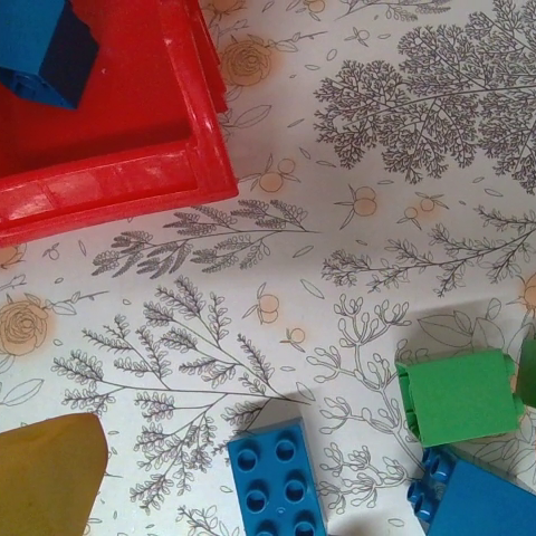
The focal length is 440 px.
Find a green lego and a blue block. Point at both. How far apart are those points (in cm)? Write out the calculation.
Green lego: at (459, 399), depth ≈ 16.8 cm
Blue block: at (275, 482), depth ≈ 17.7 cm
Offset in the image plane ≈ 8.1 cm
Depth offset = 17.7 - 16.8 = 0.9 cm
Total distance = sqrt(offset in the image plane^2 + depth offset^2) = sqrt(8.1^2 + 0.9^2) = 8.1 cm
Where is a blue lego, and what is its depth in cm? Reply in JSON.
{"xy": [37, 47], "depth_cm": 19.3}
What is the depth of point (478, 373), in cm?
16.9
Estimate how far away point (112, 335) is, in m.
0.207
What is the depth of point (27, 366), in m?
0.206
